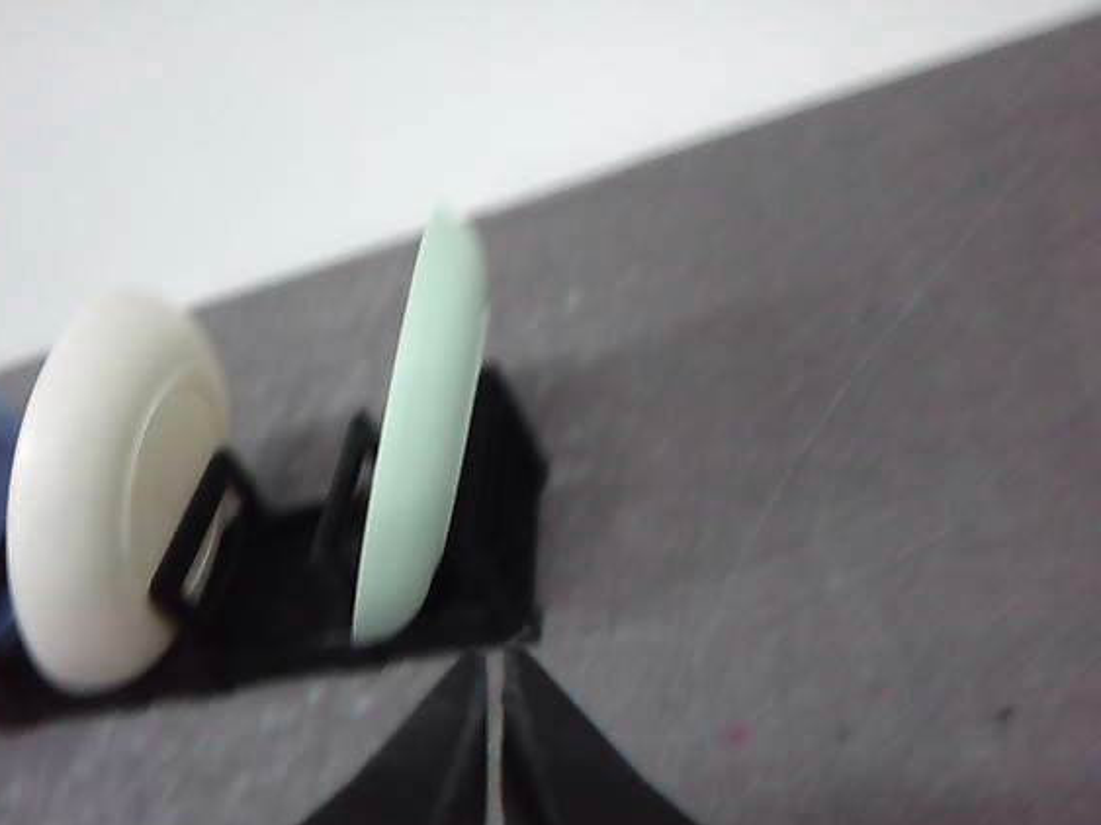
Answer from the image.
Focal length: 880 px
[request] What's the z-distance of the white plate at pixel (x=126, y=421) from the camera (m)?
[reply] 0.377
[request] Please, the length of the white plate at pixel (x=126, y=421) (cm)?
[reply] 17.6
